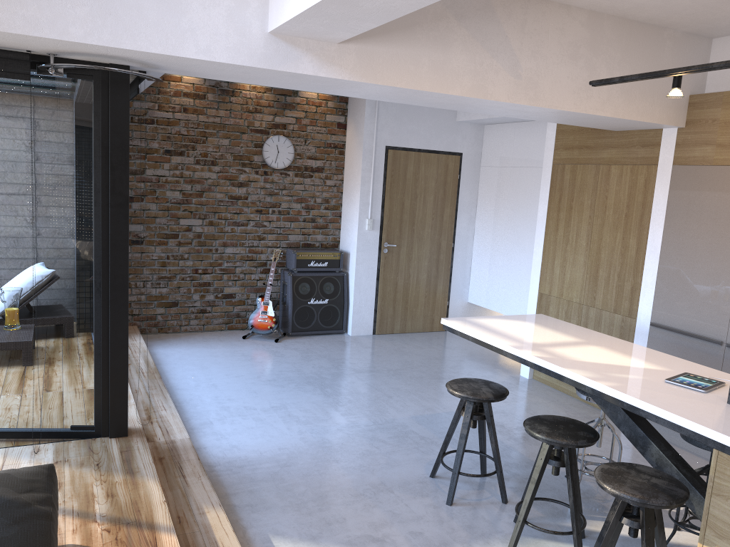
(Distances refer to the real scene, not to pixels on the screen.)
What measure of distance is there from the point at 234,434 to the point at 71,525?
1.59 m

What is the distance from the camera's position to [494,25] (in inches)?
143

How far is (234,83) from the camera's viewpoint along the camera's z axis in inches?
258

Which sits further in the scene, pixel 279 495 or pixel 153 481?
pixel 279 495

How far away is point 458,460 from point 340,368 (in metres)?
2.49

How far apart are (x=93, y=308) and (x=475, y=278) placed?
16.4 feet

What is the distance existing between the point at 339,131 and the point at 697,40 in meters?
3.80

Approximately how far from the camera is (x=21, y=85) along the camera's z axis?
3.26 meters

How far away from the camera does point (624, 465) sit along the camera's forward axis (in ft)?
8.74

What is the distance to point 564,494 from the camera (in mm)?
3709

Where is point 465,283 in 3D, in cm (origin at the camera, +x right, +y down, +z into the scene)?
(122, 0, 767)

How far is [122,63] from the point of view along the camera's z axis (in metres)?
3.25

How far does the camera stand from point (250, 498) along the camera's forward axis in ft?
11.2

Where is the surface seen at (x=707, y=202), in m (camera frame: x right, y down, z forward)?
(2.32, -0.55, 4.28)

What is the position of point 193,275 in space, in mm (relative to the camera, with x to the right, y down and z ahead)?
(-1820, -77, 6710)

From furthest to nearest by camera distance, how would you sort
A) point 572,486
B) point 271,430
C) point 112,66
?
point 271,430 → point 112,66 → point 572,486

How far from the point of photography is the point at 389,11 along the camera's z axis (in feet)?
8.37

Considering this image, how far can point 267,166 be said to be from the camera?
22.5ft

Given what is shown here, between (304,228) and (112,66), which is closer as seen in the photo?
(112,66)

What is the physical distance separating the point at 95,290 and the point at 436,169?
4.59 m

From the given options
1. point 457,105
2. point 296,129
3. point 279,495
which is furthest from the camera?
point 296,129

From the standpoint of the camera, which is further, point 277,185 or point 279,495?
point 277,185

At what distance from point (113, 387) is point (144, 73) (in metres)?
1.71
